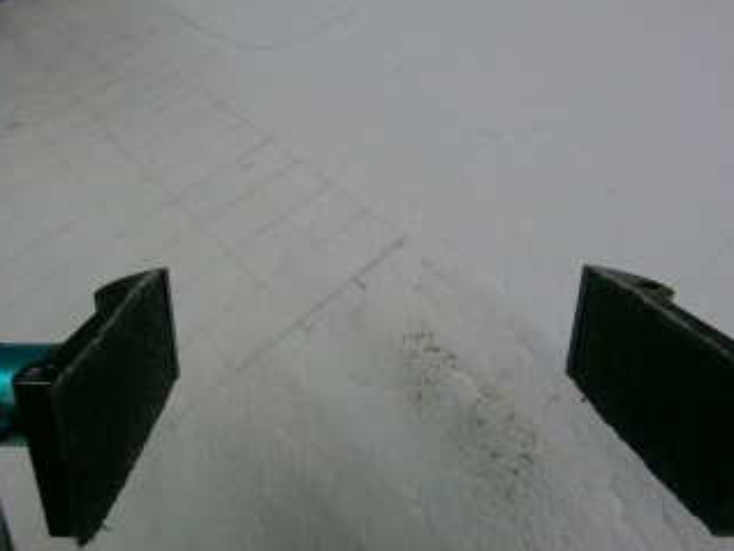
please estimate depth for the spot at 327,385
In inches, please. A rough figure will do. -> 6 inches.
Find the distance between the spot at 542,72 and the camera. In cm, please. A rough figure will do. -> Maybe 23 centimetres.
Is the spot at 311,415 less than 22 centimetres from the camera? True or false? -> true
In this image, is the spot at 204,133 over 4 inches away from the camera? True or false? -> true
